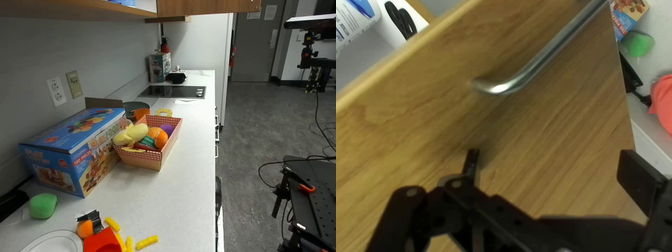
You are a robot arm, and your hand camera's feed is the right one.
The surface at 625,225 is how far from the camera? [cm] about 9.3 centimetres
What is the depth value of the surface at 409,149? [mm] about 131 millimetres
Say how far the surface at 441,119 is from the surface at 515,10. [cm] about 7.0 centimetres
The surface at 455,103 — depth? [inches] about 5.4 inches
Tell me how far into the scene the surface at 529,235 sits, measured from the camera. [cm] about 7.8 centimetres
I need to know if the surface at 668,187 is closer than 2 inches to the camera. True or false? false
